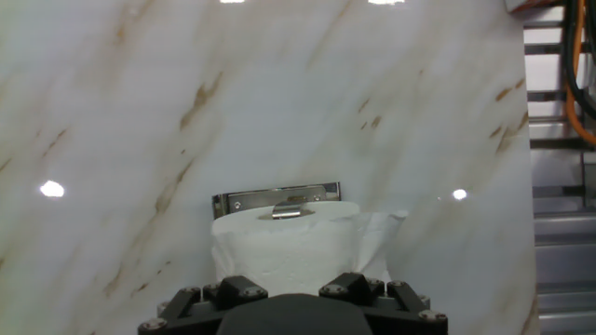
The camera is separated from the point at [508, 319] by 35 centimetres.
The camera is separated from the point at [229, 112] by 34 centimetres.
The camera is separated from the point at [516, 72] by 35 centimetres.
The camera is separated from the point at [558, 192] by 35 centimetres.
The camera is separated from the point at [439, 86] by 35 centimetres.
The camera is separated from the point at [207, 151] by 34 centimetres.
